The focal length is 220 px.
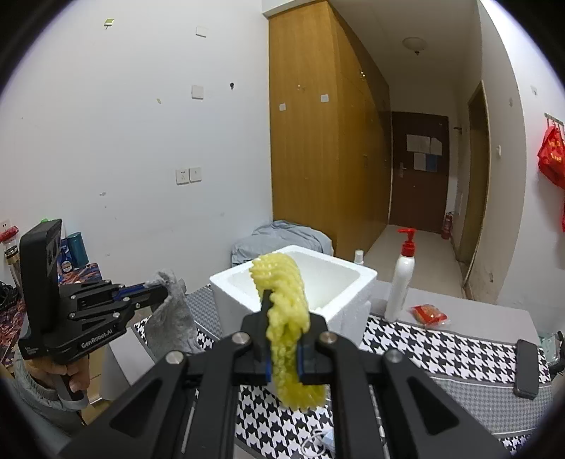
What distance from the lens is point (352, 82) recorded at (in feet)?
4.57

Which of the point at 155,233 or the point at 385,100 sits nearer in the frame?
the point at 155,233

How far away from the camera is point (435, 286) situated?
1738mm

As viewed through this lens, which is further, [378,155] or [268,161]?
[378,155]

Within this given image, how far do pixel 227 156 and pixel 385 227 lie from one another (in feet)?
10.05

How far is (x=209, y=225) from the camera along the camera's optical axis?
1.34m

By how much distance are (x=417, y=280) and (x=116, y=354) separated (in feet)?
7.65

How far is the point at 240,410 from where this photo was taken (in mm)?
238

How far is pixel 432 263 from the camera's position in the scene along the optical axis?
216.6 cm

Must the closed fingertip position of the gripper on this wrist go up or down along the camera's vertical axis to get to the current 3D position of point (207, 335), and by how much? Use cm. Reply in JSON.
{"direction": "down", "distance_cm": 15.6}

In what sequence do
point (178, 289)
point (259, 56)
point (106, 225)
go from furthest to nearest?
point (259, 56) → point (106, 225) → point (178, 289)

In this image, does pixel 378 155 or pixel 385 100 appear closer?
pixel 378 155

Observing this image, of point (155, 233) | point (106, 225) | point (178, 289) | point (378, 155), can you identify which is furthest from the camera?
point (378, 155)

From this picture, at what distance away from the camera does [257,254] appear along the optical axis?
1382 mm

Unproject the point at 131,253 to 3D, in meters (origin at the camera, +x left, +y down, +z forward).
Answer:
(0.805, 0.070, 0.944)

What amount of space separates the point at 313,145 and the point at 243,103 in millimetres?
603

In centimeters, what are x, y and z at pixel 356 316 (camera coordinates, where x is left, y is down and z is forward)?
(-9.9, 10.2, 26.7)

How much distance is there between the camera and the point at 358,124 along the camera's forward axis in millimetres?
1626

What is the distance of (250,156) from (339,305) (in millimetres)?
1489

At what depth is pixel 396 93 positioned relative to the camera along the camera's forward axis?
2.75 m

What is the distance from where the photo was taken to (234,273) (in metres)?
0.31

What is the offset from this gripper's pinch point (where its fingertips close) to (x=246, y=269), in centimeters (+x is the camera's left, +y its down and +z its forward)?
(5.7, 0.8, 19.3)

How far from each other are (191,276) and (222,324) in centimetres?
111.6

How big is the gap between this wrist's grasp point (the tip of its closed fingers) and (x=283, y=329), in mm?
48

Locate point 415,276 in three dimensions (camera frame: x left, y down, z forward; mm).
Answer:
(-1396, 382, 1955)

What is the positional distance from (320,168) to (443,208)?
288.1cm

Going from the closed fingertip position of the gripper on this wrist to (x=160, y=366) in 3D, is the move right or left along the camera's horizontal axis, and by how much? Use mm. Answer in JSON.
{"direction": "left", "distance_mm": 44}
